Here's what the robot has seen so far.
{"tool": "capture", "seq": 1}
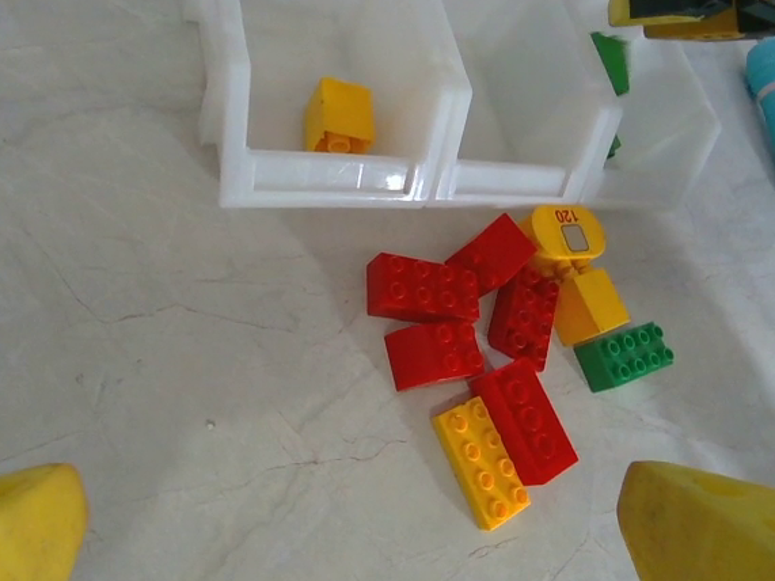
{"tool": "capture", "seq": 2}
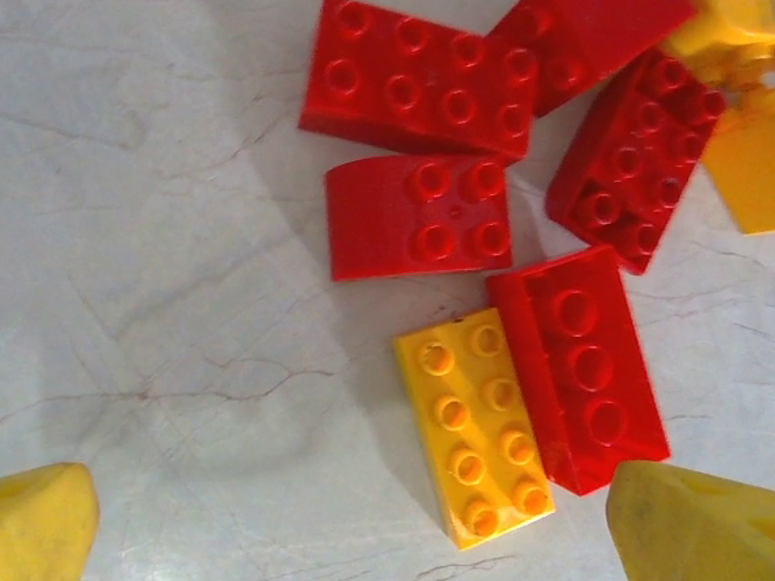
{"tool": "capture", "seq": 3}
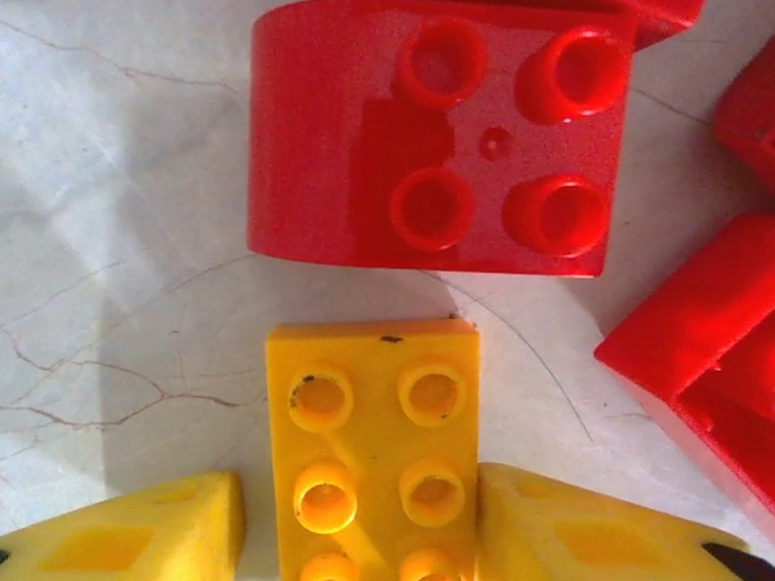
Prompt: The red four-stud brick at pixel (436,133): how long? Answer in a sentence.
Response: It comes to about 0.048 m.

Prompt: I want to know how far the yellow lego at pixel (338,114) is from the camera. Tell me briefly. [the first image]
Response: 0.304 m.

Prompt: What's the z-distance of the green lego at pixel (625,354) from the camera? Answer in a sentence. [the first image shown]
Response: I'd estimate 0.344 m.

